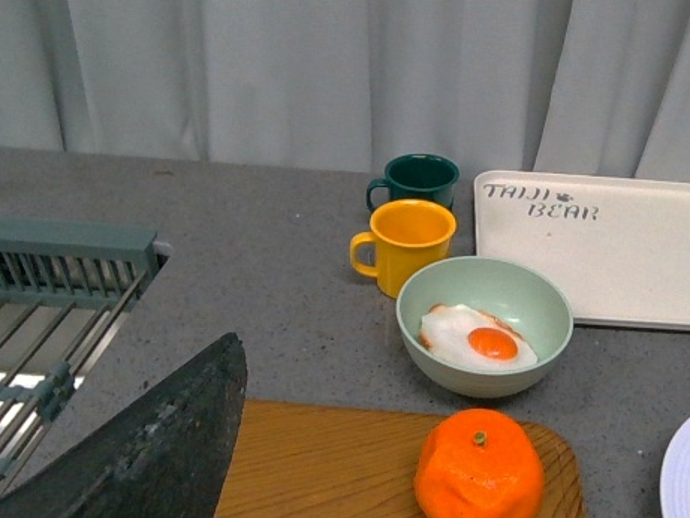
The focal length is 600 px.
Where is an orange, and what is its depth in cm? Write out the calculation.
Pixel: (481, 476)
Edge pixels: (415, 477), (544, 477)
Size in the image = 544 − 415 = 129 px
Physical size ≈ 7.1 cm
Depth = focal length × physical size ÷ size in the image = 600 × 7.1 ÷ 129 = 33.0 cm
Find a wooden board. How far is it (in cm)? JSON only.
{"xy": [321, 515], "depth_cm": 35.0}
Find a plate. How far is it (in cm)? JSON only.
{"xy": [642, 253], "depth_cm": 62.7}
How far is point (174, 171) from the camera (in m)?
0.73
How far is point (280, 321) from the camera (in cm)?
51.1
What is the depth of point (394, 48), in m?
0.67
